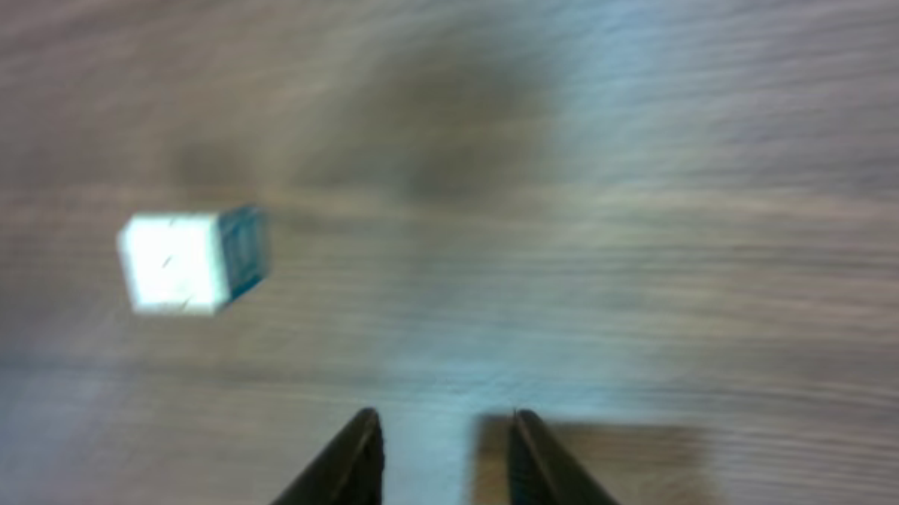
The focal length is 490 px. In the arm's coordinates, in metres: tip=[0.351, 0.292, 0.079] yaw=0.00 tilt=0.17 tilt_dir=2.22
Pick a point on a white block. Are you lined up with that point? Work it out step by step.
White block: at (190, 252)
Where the gripper would land: (468, 289)
Gap right in the picture ≈ -0.087 m
Gap up in the picture ≈ 0.018 m
Picture right, in the arm's axes = (cos(yaw), sin(yaw)) = (cos(0.00), sin(0.00)) = (1.000, 0.000)
Picture up, in the arm's axes = (-sin(yaw), cos(yaw)) = (0.000, 1.000)
Move = gap right × picture right + gap up × picture up = -0.087 × (1.000, 0.000) + 0.018 × (0.000, 1.000) = (-0.087, 0.018) m
Goal = tip + move = (0.351, 0.292) + (-0.087, 0.018) = (0.264, 0.310) m
Distance to move = √((-0.087)² + 0.018²) = 0.089 m
Lined up (within 0.02 m)? 0.089 ≥ 0.02, so no
